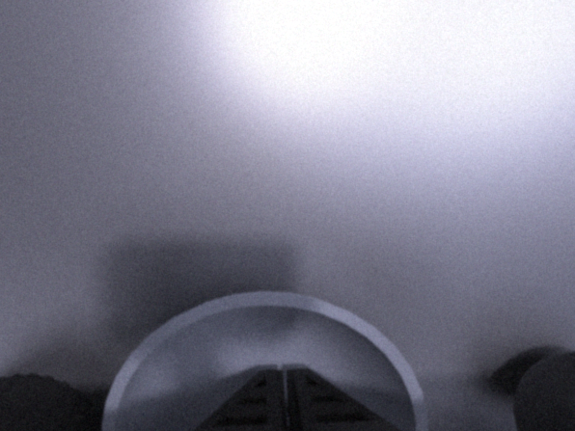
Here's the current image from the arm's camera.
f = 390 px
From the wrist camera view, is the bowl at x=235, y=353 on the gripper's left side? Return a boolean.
true
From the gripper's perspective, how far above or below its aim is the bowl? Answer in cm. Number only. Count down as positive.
-0.7
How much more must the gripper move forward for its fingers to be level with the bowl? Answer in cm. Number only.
0.7
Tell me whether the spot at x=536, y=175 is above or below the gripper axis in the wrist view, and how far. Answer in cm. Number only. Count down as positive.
-5.7
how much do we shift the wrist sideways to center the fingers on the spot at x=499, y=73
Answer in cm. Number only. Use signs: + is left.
-5.5
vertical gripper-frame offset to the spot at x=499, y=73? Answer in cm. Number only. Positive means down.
-8.3
